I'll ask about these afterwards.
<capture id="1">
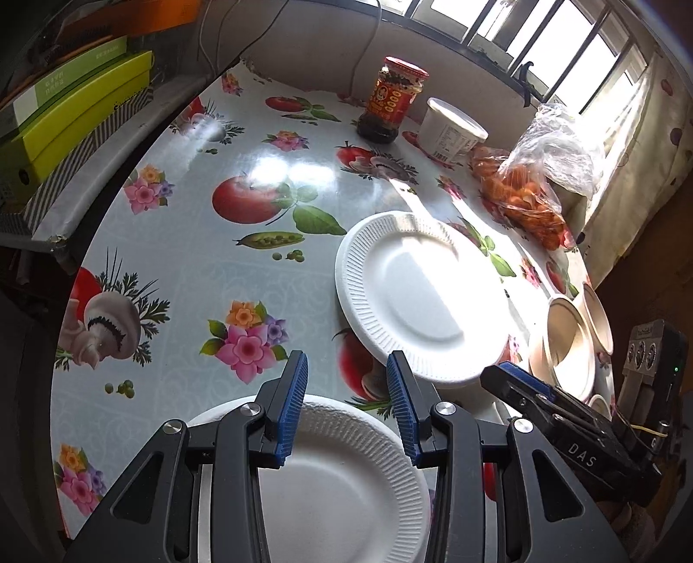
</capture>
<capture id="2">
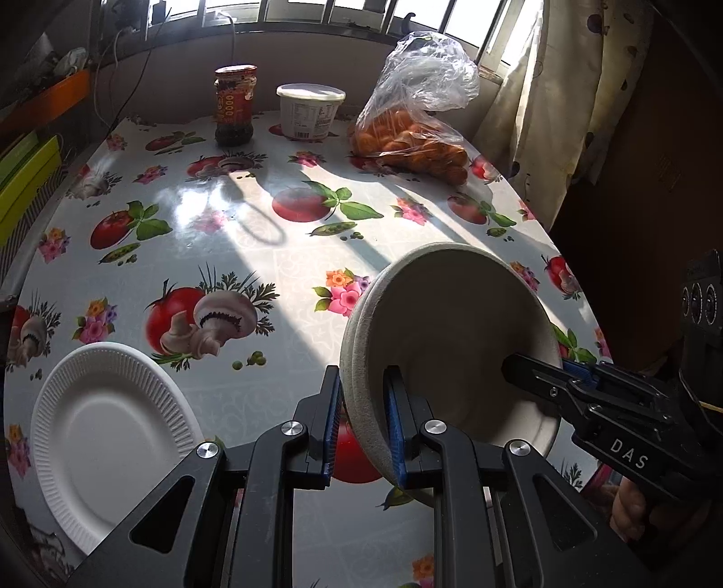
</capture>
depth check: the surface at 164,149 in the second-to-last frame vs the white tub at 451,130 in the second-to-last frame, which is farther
The white tub at 451,130 in the second-to-last frame, I'd say.
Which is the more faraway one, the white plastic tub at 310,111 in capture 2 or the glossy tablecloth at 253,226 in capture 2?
It would be the white plastic tub.
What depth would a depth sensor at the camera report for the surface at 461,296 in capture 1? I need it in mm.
251 millimeters from the camera.
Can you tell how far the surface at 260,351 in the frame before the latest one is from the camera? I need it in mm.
Maybe 168 millimeters.
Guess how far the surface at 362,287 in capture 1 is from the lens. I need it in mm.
The surface at 362,287 in capture 1 sits about 210 millimeters away.
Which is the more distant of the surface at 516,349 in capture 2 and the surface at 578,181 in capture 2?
The surface at 578,181 in capture 2, it's more distant.
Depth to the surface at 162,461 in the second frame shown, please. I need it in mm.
About 123 millimeters from the camera.
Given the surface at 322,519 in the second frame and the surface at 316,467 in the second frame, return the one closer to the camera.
The surface at 316,467 in the second frame is the nearer one.
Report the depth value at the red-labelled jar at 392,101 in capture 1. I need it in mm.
I'd estimate 296 millimeters.
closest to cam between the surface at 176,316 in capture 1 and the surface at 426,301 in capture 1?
Should be the surface at 176,316 in capture 1.
